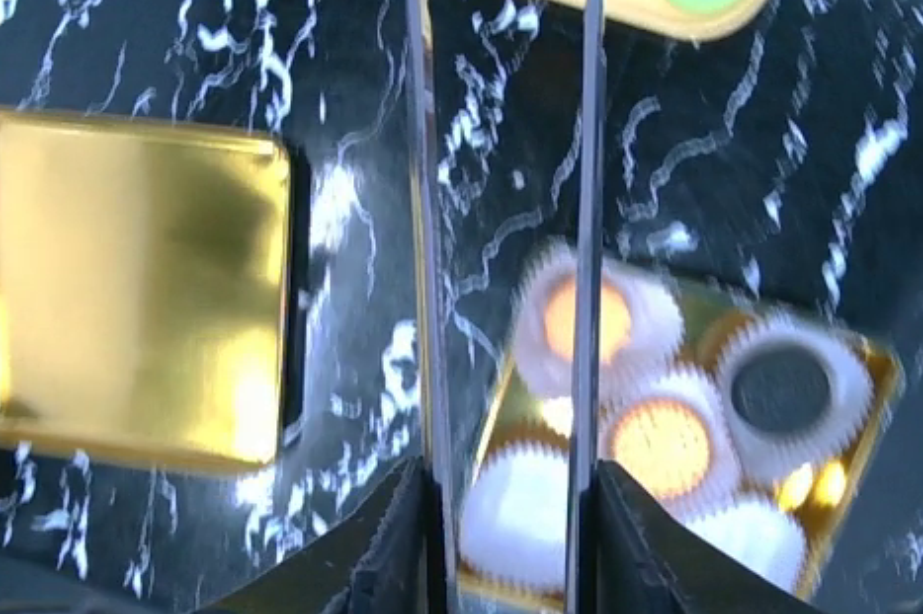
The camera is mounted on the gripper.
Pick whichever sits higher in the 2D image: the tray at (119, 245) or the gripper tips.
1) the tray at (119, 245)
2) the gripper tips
1)

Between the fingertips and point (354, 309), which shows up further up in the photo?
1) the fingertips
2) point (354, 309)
2)

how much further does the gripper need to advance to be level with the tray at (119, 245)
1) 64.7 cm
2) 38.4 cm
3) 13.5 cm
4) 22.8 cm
4)

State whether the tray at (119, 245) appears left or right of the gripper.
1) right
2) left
2)

